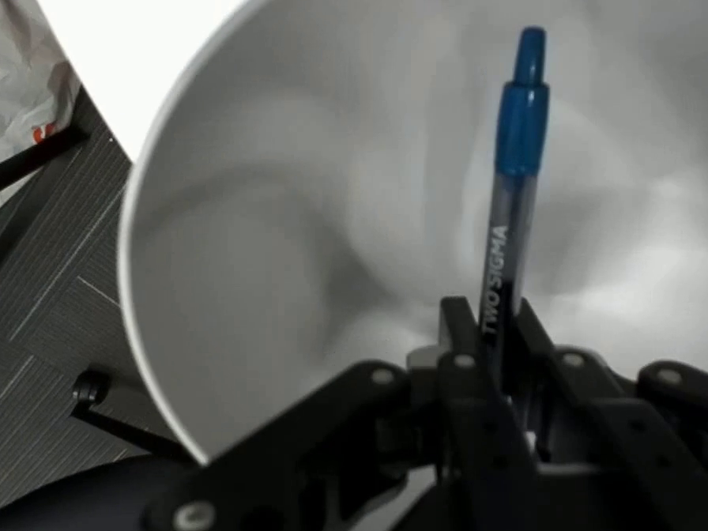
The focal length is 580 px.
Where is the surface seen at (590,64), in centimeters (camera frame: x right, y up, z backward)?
(6.0, 5.1, -14.4)

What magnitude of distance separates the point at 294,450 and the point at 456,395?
0.032 meters

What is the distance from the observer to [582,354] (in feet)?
0.422

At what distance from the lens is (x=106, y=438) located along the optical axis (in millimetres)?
1290

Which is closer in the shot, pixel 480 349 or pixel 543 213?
pixel 480 349

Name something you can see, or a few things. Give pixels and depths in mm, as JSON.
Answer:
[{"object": "pen", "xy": [521, 129], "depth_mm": 129}]

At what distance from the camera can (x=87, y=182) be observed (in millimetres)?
988

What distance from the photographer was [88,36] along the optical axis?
16.5 cm

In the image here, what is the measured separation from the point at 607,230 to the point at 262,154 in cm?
10.7

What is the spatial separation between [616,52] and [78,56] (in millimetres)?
145

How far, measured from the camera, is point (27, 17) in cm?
75.3

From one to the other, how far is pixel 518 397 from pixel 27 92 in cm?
82.1

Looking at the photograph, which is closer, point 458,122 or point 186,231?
point 186,231

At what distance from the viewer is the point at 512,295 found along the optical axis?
0.149 meters

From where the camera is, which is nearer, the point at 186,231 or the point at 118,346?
the point at 186,231

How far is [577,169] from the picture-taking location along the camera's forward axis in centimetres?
16.6

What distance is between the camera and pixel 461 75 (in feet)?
0.492

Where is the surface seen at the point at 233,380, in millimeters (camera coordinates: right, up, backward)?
(-30, -28, -144)
